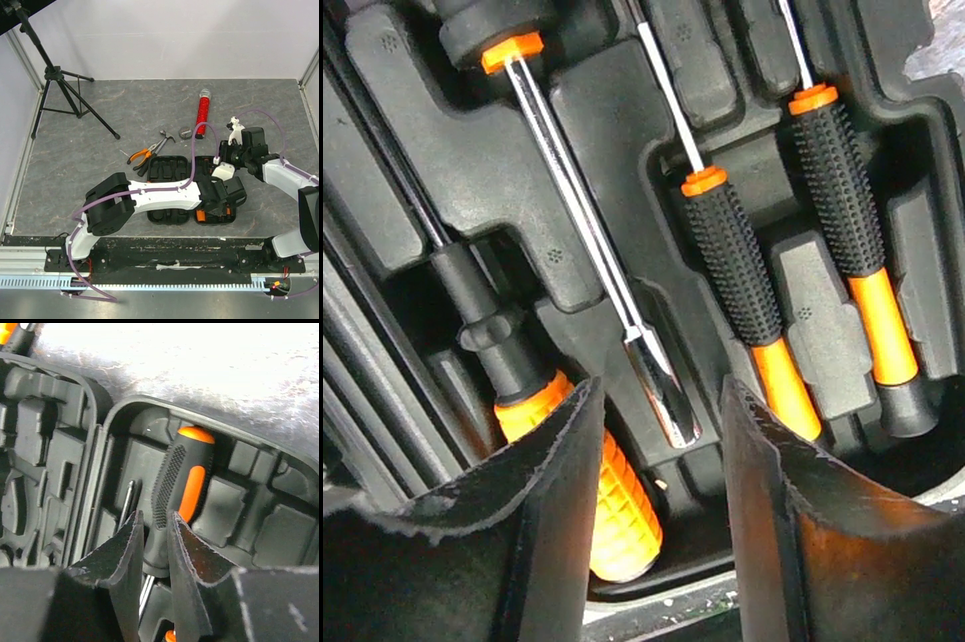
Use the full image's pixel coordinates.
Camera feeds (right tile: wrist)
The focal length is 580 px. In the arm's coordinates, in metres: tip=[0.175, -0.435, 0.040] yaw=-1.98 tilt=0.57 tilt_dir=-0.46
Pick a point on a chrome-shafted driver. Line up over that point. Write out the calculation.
Chrome-shafted driver: pixel (592, 234)
Going straight down, the gripper lands at: (661, 386)
Gap right in the picture ≈ -0.017 m
Gap up in the picture ≈ 0.041 m
Picture right, in the arm's axes = (cos(yaw), sin(yaw)) = (cos(-1.98), sin(-1.98)) = (-0.398, -0.917)
Picture up, in the arm's axes = (-sin(yaw), cos(yaw)) = (0.917, -0.398)
Move = gap right · picture right + gap up · picture up = -0.017 · (-0.398, -0.917) + 0.041 · (0.917, -0.398) = (0.044, -0.001) m
New position = tip + move = (0.175, -0.435) + (0.044, -0.001) = (0.219, -0.436) m
Distance to move = √(0.044² + (-0.001)²) = 0.044 m
Lined up before the move (within 0.02 m)? 0.044 ≥ 0.02, so no
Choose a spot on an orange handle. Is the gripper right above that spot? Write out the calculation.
Orange handle: pixel (626, 502)
Going straight down, the gripper lands at: (661, 386)
Gap right in the picture ≈ -0.010 m
Gap up in the picture ≈ -0.036 m
Picture right, in the arm's axes = (cos(yaw), sin(yaw)) = (cos(-1.98), sin(-1.98)) = (-0.398, -0.917)
Picture up, in the arm's axes = (-sin(yaw), cos(yaw)) = (0.917, -0.398)
Move = gap right · picture right + gap up · picture up = -0.010 · (-0.398, -0.917) + (-0.036) · (0.917, -0.398) = (-0.029, 0.023) m
New position = tip + move = (0.175, -0.435) + (-0.029, 0.023) = (0.146, -0.412) m
Distance to move = √((-0.029)² + 0.023²) = 0.037 m
Lined up (within 0.02 m)? 0.037 ≥ 0.02, so no
